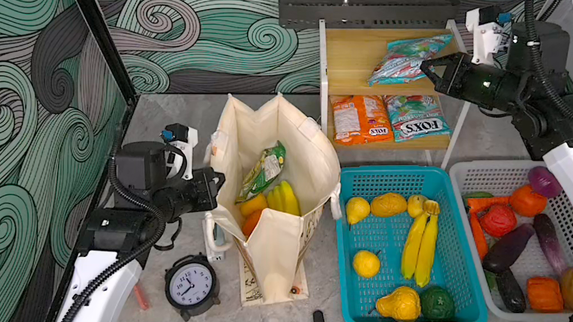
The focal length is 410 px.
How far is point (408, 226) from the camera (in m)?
0.951
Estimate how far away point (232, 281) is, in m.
0.880
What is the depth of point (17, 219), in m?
0.800
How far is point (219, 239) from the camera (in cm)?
67.5
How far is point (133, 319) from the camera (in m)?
0.826
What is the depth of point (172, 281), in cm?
84.7
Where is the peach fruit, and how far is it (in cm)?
(259, 203), 93.5 cm
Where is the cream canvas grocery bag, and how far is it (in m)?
(276, 171), 0.954 m
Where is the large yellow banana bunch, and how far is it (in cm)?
(283, 198), 92.5 cm
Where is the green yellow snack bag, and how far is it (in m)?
(268, 167), 0.939 m
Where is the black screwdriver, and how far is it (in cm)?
(317, 317), 81.8 cm
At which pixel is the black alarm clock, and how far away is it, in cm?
(191, 285), 84.6 cm
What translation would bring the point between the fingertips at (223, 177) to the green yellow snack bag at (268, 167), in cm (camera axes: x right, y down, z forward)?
6.6, -0.3, 18.2
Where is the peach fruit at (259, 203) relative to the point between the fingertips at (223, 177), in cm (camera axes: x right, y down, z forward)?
4.6, 7.9, 17.8
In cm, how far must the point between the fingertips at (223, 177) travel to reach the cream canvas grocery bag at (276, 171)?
21.4
